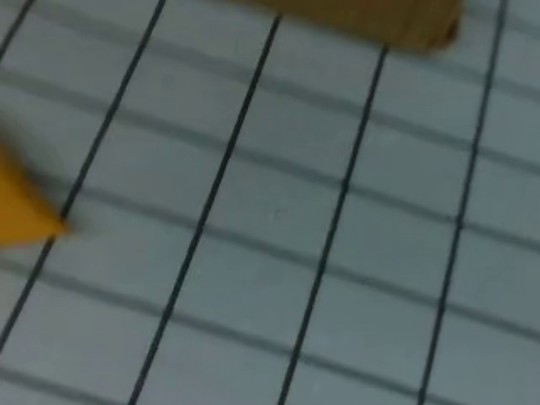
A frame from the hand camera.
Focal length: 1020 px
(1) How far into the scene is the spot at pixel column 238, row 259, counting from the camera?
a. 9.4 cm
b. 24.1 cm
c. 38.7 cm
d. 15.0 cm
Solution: c.
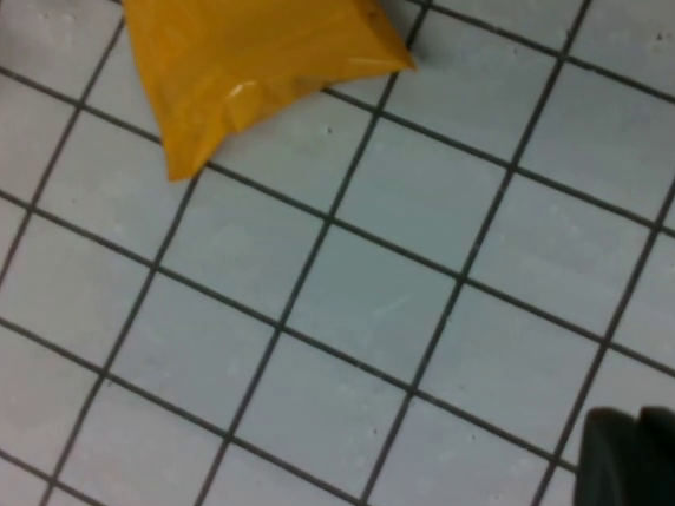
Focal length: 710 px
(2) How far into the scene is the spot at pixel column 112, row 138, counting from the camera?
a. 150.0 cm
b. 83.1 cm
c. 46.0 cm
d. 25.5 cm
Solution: d.
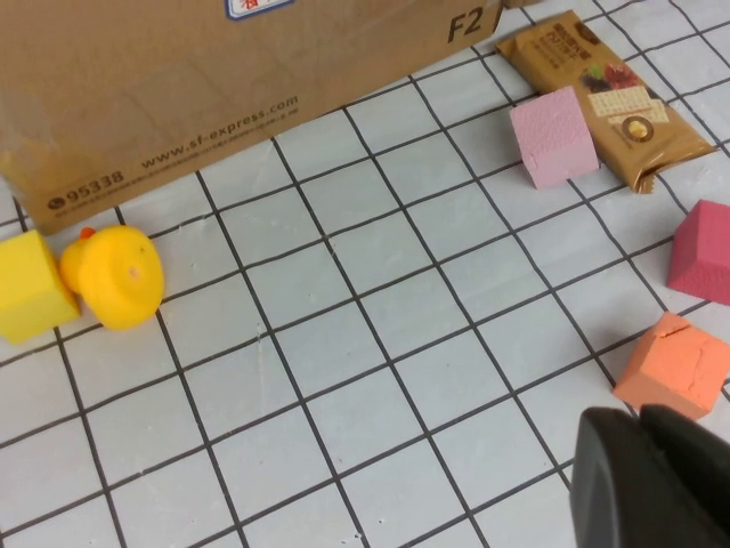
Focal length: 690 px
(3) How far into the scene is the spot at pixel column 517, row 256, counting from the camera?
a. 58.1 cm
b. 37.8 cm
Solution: b.
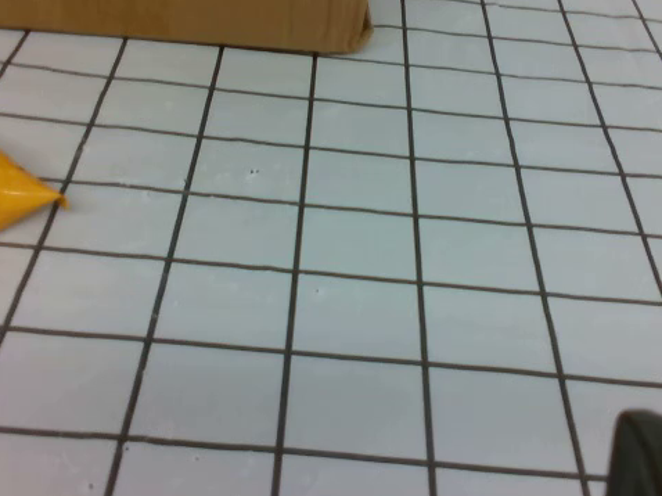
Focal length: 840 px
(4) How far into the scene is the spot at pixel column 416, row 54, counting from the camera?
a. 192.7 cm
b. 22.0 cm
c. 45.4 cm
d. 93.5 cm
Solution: c.
